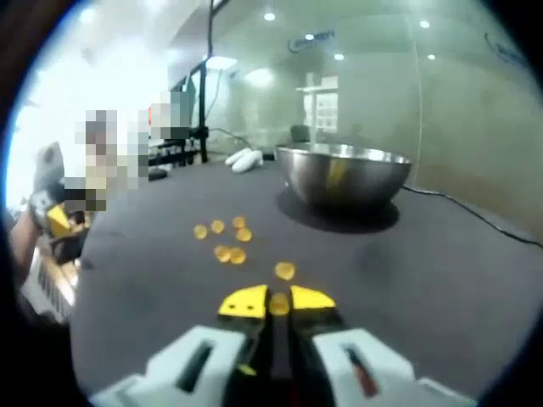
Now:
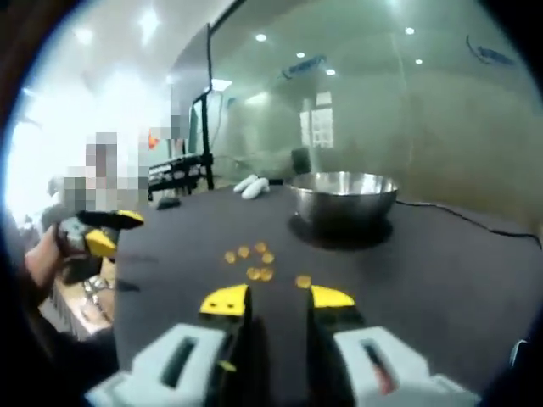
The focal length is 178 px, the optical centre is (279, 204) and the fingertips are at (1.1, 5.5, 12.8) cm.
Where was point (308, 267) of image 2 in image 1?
[293, 250]
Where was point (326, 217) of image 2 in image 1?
[321, 189]
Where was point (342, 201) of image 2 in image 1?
[343, 168]
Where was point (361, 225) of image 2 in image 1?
[363, 202]
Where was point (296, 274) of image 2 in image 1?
[277, 259]
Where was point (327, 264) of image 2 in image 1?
[317, 247]
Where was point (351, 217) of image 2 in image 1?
[352, 191]
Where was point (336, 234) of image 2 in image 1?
[331, 213]
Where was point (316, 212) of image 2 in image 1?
[310, 181]
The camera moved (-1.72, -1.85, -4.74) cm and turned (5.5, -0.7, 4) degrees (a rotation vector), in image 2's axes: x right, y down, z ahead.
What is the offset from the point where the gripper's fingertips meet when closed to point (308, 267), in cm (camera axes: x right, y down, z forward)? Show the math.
In image 1: (293, 250)
Lens distortion: small
Without the rotation = (293, 250) rotated by (-5.5, 0.7, -4) degrees = (300, 268)
Parallax in x = 300 - 308 = -8 px, too small to triangulate
Estimated depth ≈ 22.1 cm
Right of the camera ≈ 3.7 cm
Down from the camera ≈ 8.3 cm
From the fingertips = (right, down, depth) - fingertips = (3.7, 8.3, 22.1) - (1.1, 5.5, 12.8) = (2.6, 2.8, 9.3) cm
Is that point where the fingertips would close? no
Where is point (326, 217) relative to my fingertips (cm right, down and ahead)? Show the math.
In image 1: (321, 189)
Lens distortion: small
Without the rotation = (321, 189) rotated by (-5.5, 0.7, -4) degrees = (323, 203)
Parallax in y = 203 - 217 = -14 px
Pixels from centre = 203 - 204 = -1 px
Depth = (focal length × move down - pixels from centre × move ahead) / parallax = (178 × (-1.85) - (-1) × (-4.74)) / (-14) = (-329.3 - 4.74) / (-14) = -334.04 / (-14) = 23.9 cm
Right of the camera = (x - centre x) × depth / focal length = (326 - 279) × 23.9 / 178 = 6.3 cm
Down from the camera = (y - centre y) × depth / focal length = (217 - 204) × 23.9 / 178 = 1.7 cm
From the fingertips = (right, down, depth) - fingertips = (6.3, 1.7, 23.9) - (1.1, 5.5, 12.8) = (5.2, -3.8, 11.1) cm
Is that point where the fingertips would close? no
